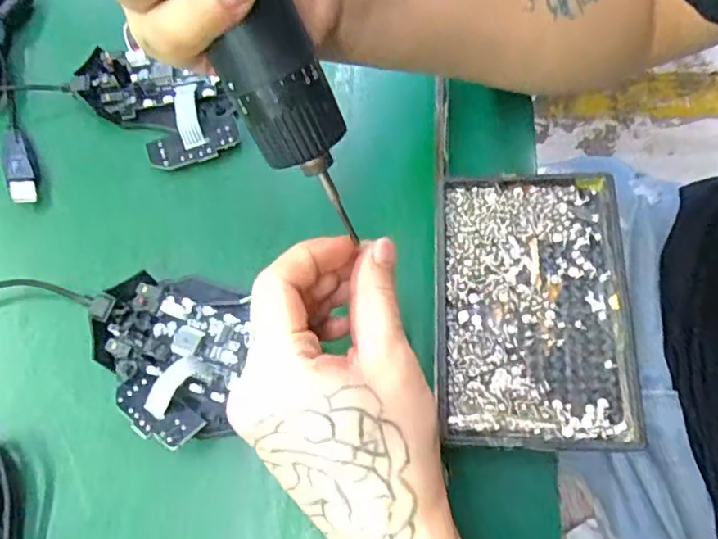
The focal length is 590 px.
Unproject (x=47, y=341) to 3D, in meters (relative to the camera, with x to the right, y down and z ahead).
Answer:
(-0.172, 0.039, 0.326)

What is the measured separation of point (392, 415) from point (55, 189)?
0.850 feet

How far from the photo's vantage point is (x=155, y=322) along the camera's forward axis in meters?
0.312

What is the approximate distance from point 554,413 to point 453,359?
5.2 centimetres

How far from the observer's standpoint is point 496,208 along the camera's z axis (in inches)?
12.34

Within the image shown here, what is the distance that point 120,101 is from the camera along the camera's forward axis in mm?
359

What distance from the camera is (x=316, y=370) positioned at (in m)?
0.207

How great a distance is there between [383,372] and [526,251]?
0.127 m

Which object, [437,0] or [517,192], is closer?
[437,0]

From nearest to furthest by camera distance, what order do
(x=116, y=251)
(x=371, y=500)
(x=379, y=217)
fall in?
(x=371, y=500)
(x=116, y=251)
(x=379, y=217)

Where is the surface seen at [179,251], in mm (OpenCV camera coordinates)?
(-102, -10, 336)

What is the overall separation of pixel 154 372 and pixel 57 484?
2.83 inches

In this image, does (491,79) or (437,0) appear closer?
(437,0)

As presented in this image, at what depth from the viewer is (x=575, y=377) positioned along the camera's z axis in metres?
0.281

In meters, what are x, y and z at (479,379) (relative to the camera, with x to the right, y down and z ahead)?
(0.058, 0.053, 0.283)

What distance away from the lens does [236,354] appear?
11.90 inches

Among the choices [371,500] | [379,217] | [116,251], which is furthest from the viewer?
[379,217]

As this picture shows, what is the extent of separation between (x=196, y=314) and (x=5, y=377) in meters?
0.111

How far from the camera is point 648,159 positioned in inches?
47.50

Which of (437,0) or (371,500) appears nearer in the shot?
(371,500)

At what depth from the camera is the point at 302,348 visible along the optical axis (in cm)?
21.1

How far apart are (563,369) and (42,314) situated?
0.914 ft

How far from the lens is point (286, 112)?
0.200 metres
